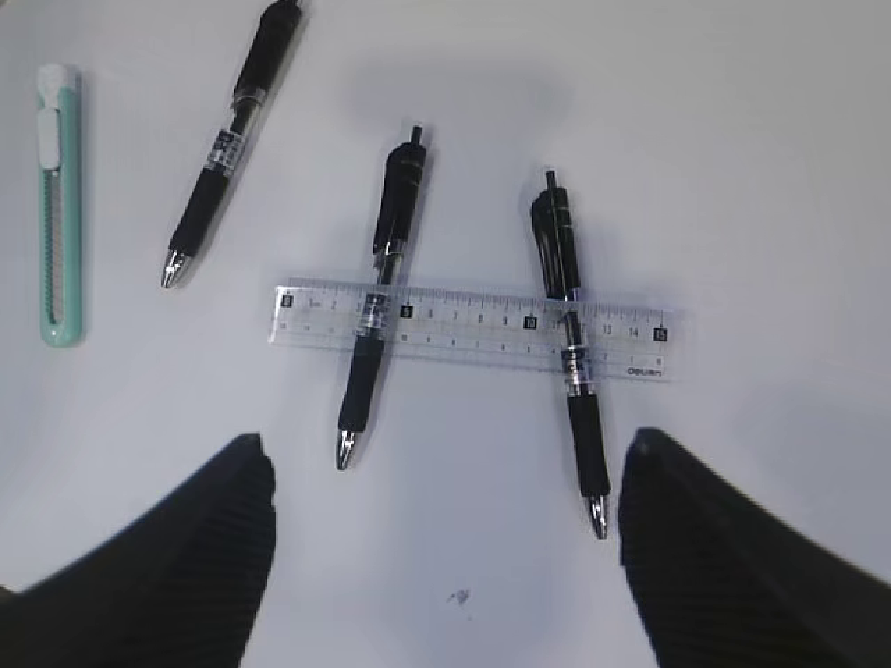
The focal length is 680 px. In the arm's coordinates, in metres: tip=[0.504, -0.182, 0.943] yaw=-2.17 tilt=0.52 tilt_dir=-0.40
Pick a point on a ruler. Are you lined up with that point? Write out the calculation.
Ruler: at (475, 330)
Going straight down, the gripper lands at: (477, 399)
Offset right in the picture: about 0.000 m
Offset up in the picture: about 0.028 m
Picture right, in the arm's axes = (cos(yaw), sin(yaw)) = (cos(-2.17), sin(-2.17)) = (-0.564, -0.826)
Picture up, in the arm's axes = (-sin(yaw), cos(yaw)) = (0.826, -0.564)
Move = offset right * picture right + offset up * picture up = 0.000 * (-0.564, -0.826) + 0.028 * (0.826, -0.564) = (0.023, -0.016) m
Goal = tip + move = (0.504, -0.182) + (0.023, -0.016) = (0.527, -0.198) m
Length of the move = sqrt(0.023^2 + (-0.016)^2) = 0.028 m
Lined up (within 0.02 m)? 0.028 >= 0.02, so no
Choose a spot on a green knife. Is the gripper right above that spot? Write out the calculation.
Green knife: at (60, 201)
Going straight down, the gripper lands at: (477, 399)
Offset right in the picture: about -0.181 m
Offset up in the picture: about 0.088 m
Picture right, in the arm's axes = (cos(yaw), sin(yaw)) = (cos(-2.17), sin(-2.17)) = (-0.564, -0.826)
Picture up, in the arm's axes = (-sin(yaw), cos(yaw)) = (0.826, -0.564)
Move = offset right * picture right + offset up * picture up = -0.181 * (-0.564, -0.826) + 0.088 * (0.826, -0.564) = (0.175, 0.100) m
Goal = tip + move = (0.504, -0.182) + (0.175, 0.100) = (0.679, -0.082) m
Length of the move = sqrt(0.175^2 + 0.100^2) = 0.202 m
Lined up (within 0.02 m)? 0.202 >= 0.02, so no
